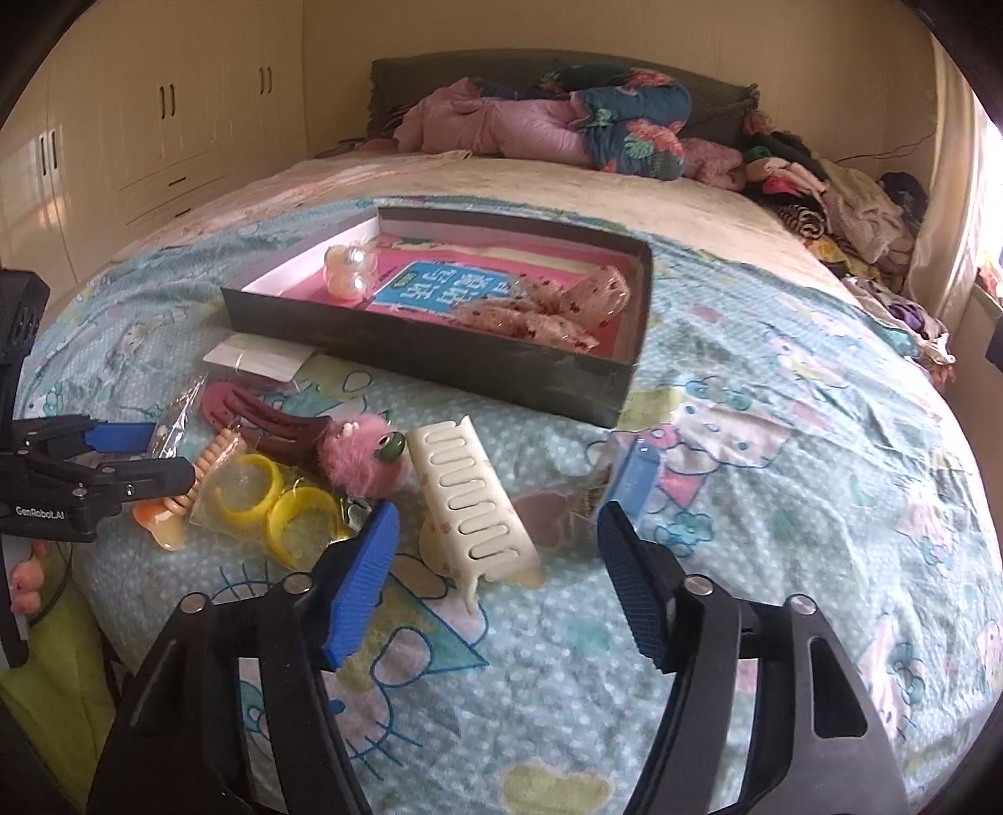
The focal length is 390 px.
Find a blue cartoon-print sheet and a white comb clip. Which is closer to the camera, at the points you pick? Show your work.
Blue cartoon-print sheet: at (816, 468), depth ≈ 15.7 cm
White comb clip: at (478, 527), depth ≈ 11.9 cm
Comparison: 11.9 < 15.7
Closer to the camera: white comb clip
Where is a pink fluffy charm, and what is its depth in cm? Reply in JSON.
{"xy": [363, 456], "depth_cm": 14.3}
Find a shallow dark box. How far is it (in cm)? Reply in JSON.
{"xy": [555, 380], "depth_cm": 18.0}
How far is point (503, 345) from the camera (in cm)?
17.8
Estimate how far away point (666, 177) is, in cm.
98.8
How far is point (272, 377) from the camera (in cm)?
19.5
